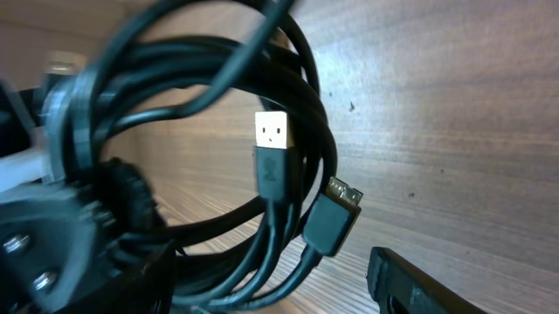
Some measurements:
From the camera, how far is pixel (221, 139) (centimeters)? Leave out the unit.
50.4

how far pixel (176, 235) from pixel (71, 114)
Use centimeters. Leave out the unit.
6.7

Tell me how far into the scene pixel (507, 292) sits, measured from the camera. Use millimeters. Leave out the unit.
218

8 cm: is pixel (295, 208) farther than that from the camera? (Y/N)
Y

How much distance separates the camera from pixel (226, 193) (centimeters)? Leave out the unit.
51.0

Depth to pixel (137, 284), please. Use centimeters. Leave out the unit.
6.8

